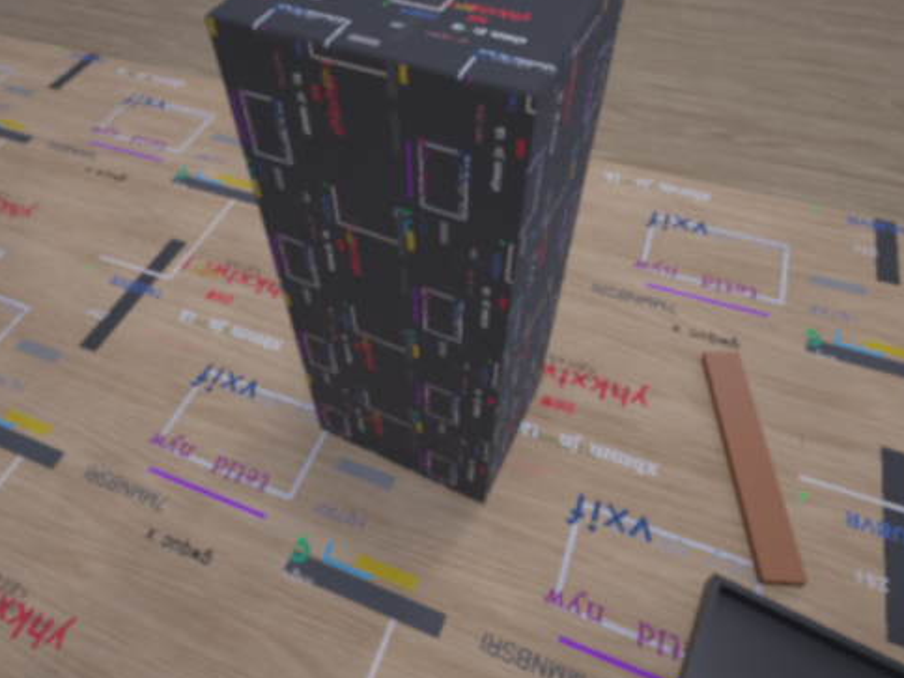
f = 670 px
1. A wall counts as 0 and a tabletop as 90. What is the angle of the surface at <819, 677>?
90°.
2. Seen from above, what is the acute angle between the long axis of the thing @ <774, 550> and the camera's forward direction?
0°.
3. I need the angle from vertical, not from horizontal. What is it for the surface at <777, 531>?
90°.
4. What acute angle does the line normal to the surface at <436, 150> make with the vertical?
90°.
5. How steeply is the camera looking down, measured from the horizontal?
54°.
